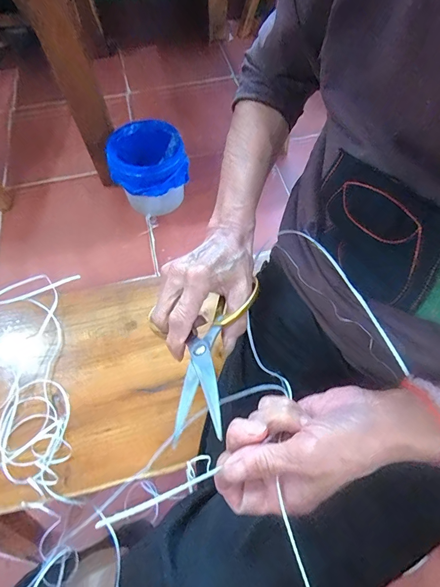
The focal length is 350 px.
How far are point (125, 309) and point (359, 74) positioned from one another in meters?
0.39

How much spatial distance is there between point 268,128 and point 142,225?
3.183 feet

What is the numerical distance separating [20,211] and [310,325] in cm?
115.7

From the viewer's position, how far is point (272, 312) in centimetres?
35.6

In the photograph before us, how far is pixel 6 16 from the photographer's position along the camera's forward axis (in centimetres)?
167.8

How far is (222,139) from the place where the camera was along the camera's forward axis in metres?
1.94

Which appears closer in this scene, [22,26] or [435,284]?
[435,284]

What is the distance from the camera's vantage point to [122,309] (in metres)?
0.50

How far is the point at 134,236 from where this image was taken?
1229 mm

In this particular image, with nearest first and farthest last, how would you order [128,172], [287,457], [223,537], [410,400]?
[287,457] → [410,400] → [223,537] → [128,172]

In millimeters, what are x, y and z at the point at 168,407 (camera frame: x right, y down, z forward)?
(-64, 142, 430)

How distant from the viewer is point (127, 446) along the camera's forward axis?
413mm

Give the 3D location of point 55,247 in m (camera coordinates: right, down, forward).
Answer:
(-0.540, -0.150, 1.134)

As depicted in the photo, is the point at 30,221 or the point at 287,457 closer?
the point at 287,457

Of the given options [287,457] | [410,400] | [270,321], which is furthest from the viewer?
[270,321]

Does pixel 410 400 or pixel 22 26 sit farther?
pixel 22 26

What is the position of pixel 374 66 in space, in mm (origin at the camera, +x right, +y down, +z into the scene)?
(95, -140, 212)

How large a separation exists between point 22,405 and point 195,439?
22.2 cm

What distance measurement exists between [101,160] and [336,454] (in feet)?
4.16

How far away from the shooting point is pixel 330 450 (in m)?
0.19

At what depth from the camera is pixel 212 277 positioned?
0.29 metres

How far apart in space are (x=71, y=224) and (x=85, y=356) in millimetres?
850

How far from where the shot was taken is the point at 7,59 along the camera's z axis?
1713mm
